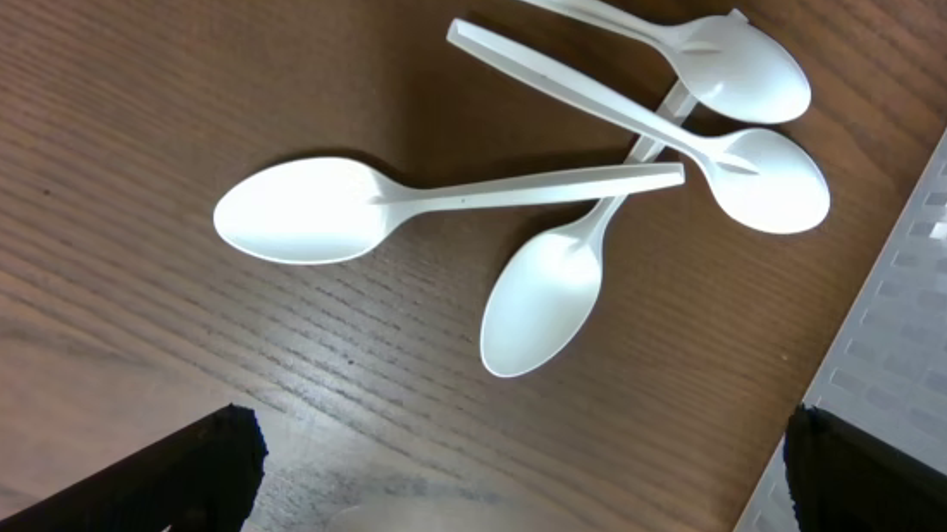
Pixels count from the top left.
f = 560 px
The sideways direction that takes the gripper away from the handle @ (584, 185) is left.
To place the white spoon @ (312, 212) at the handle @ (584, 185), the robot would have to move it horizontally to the right in the image.
